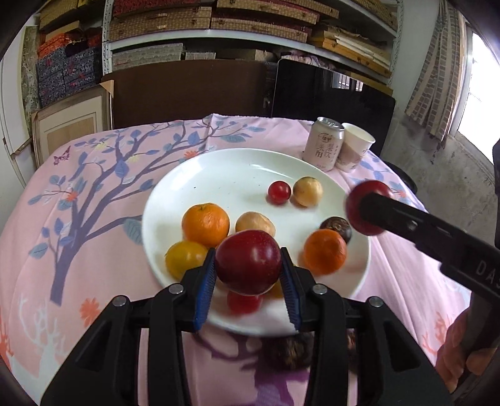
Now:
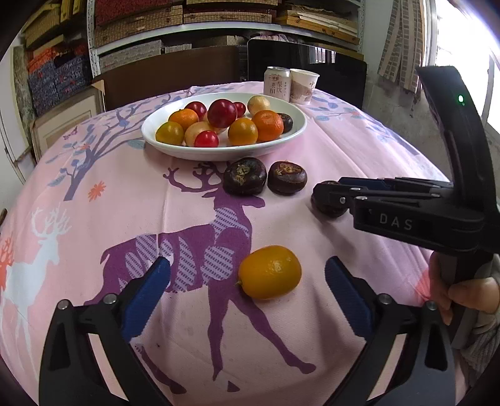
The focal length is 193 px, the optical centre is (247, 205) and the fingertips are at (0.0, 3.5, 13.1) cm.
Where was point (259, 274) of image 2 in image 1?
out of view
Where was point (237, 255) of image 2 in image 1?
out of view
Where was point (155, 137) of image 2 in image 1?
[165, 263]
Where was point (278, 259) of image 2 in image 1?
out of view
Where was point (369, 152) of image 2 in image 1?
[414, 267]
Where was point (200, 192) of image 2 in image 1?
[237, 362]
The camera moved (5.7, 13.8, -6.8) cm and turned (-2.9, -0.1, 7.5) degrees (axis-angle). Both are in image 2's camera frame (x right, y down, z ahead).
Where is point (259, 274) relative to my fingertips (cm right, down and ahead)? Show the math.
In image 1: out of view, so can't triangulate
Depth by eye ≈ 11.1 cm
Right of the camera = (x - centre x) · depth / focal length = (259 - 247) · 11.1 / 193 = 0.7 cm
Down from the camera = (y - centre y) · depth / focal length = (274 - 205) · 11.1 / 193 = 4.0 cm
Offset = (right, down, depth) - fingertips = (0.7, 4.0, 11.1) - (0.0, 3.5, 13.1) = (0.7, 0.5, -2.0) cm
Would closing now pinch that exact spot? yes
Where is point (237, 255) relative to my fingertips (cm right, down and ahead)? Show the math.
In image 1: out of view, so can't triangulate
Depth by eye ≈ 14.9 cm
Right of the camera = (x - centre x) · depth / focal length = (237 - 247) · 14.9 / 193 = -0.8 cm
Down from the camera = (y - centre y) · depth / focal length = (255 - 205) · 14.9 / 193 = 3.9 cm
Offset = (right, down, depth) - fingertips = (-0.8, 3.9, 14.9) - (0.0, 3.5, 13.1) = (-0.8, 0.4, 1.8) cm
Would closing now pinch that exact spot? no
